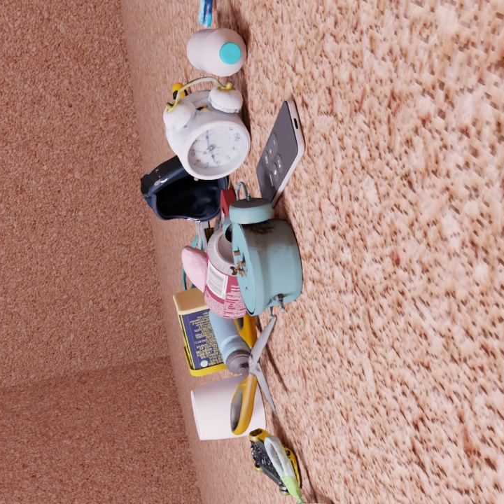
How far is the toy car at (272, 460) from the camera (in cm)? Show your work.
Opposite edges: (251, 432), (301, 499)
Real size ≈ 9.6 cm
Apparent size = √((301 - 251)² + (499 - 432)²) = 84 px
Focal length ≈ 640 px
Distance from the camera = focal length × real size / apparent size = 640 × 9.6 / 84 = 73.1 cm
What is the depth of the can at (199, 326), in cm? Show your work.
Opposite edges: (184, 290), (209, 374)
Real size ≈ 14.0 cm
Apparent size = √((209 - 184)² + (374 - 290)²) = 88 px
Distance from the camera = focal length × real size / apparent size = 640 × 14.0 / 88 = 101.8 cm
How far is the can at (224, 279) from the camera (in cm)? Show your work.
Opposite edges: (215, 232), (234, 318)
Real size ≈ 9.6 cm
Apparent size = √((234 - 215)² + (318 - 232)²) = 88 px
Distance from the camera = focal length × real size / apparent size = 640 × 9.6 / 88 = 69.8 cm
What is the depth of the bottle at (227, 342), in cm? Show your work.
Opposite edges: (212, 311), (233, 373)
Real size ≈ 9.2 cm
Apparent size = √((233 - 212)² + (373 - 311)²) = 65 px
Distance from the camera = focal length × real size / apparent size = 640 × 9.2 / 65 = 90.6 cm
